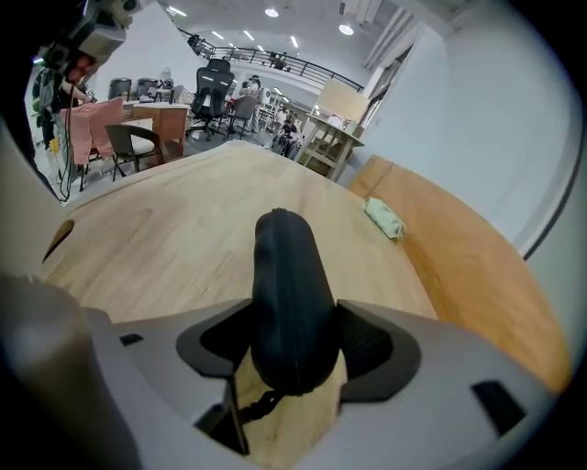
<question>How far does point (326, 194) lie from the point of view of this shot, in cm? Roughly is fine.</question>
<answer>43 centimeters.</answer>
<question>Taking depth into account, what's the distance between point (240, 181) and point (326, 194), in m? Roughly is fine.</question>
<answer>0.27 meters.</answer>
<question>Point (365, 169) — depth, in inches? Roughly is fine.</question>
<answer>40 inches.</answer>
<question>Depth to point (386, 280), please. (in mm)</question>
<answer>235 millimeters.</answer>
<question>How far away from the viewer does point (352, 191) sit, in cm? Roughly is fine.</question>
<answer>109 centimeters.</answer>
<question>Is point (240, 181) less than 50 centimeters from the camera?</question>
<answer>Yes.</answer>
